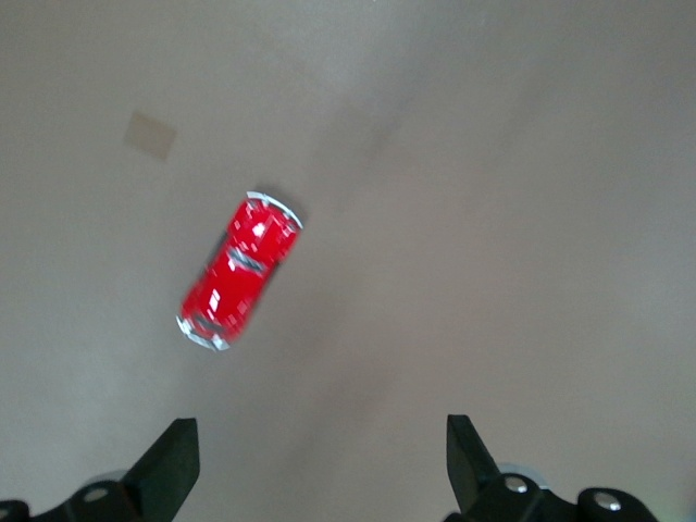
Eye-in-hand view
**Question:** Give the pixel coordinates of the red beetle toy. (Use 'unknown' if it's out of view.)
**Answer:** <239, 271>

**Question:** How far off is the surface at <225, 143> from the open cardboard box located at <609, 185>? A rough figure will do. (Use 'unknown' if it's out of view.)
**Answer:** unknown

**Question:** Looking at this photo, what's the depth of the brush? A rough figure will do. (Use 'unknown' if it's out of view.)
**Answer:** unknown

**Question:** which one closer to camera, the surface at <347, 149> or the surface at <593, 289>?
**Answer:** the surface at <347, 149>

